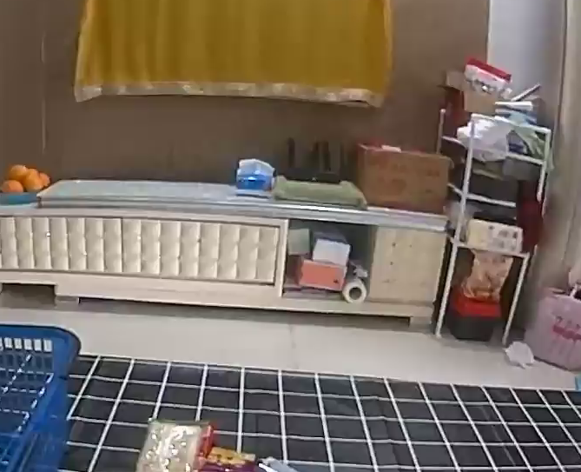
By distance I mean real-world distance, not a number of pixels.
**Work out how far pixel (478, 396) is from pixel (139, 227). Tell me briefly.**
4.5 feet

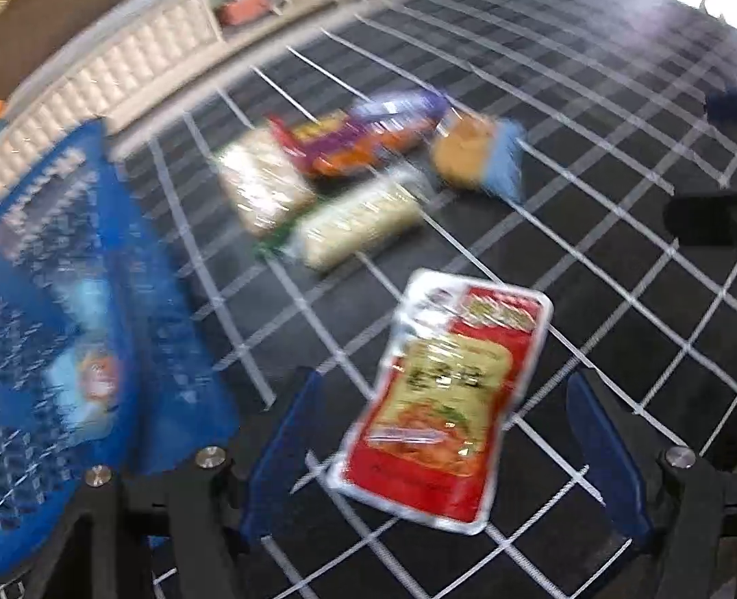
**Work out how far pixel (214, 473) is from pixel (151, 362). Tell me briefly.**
0.3 feet

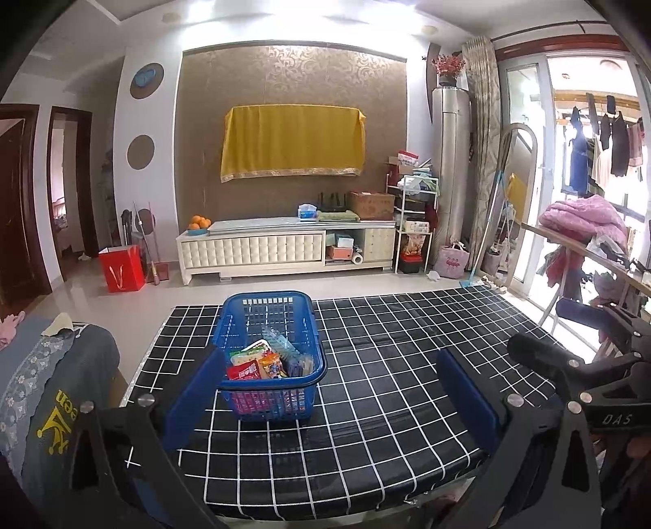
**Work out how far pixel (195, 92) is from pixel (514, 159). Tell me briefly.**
10.2 feet

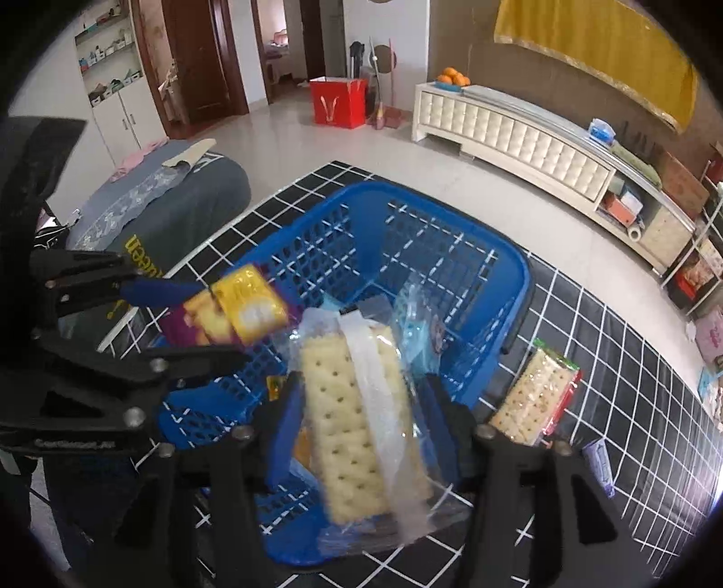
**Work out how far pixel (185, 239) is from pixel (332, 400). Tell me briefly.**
2.2 feet

